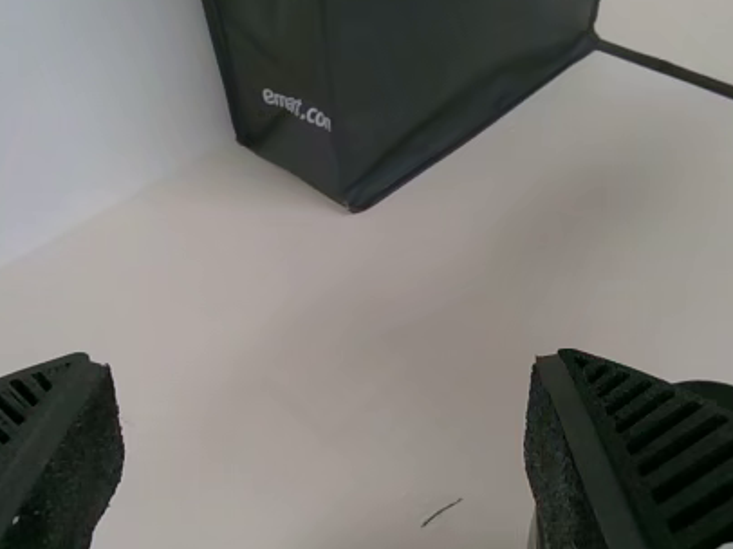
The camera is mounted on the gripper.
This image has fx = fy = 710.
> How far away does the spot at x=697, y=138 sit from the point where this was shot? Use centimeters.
49.8
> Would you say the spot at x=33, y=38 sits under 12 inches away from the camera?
nope
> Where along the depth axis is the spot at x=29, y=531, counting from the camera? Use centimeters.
8.5
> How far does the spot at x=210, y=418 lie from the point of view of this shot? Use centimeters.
36.4
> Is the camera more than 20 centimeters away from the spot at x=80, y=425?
nope
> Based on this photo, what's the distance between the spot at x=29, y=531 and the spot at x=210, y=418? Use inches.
11.2
